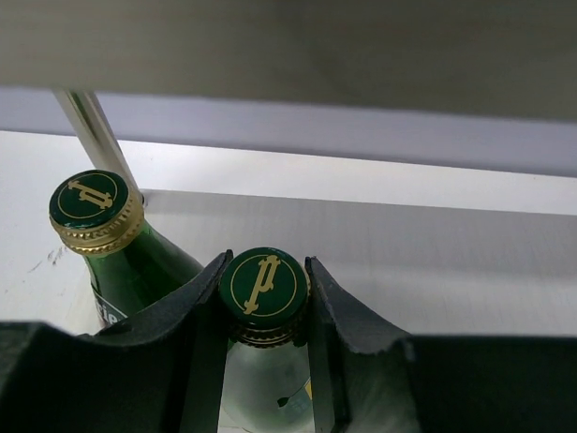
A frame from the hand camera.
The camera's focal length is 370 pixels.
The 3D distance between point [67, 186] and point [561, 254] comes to 39.0 cm.
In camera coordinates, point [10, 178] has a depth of 43.7 cm.
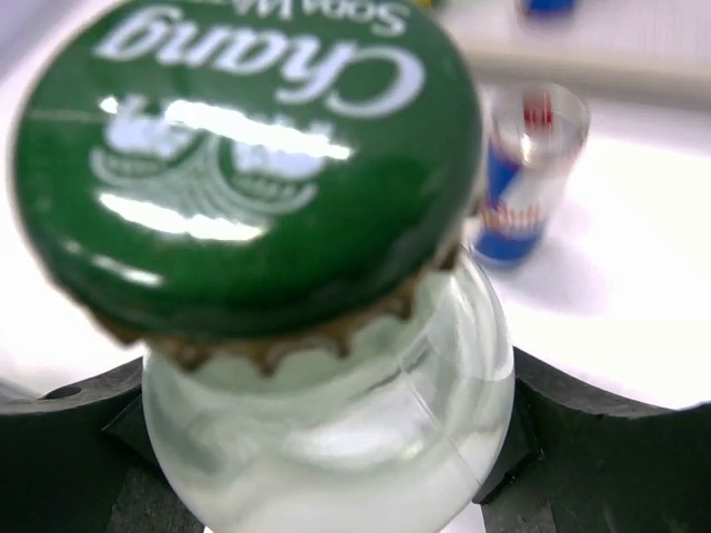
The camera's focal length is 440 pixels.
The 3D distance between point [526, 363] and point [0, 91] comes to 68.6 cm.
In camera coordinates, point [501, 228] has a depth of 28.1 cm.
